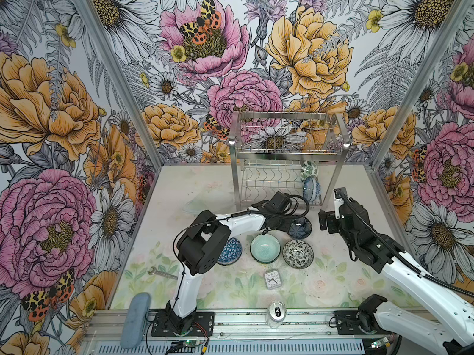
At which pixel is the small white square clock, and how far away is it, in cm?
(273, 280), 82.6 cm
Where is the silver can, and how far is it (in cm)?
(277, 310), 65.5 cm
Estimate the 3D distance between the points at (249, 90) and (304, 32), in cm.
29.1
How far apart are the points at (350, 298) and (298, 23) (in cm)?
98.4
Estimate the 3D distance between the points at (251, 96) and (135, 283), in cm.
86.6
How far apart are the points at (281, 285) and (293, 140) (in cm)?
67.9
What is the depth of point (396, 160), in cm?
110.2
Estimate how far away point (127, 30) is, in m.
0.779
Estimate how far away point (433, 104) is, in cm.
87.1
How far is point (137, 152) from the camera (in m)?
1.050
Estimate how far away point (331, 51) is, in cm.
84.9
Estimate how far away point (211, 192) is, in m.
1.108
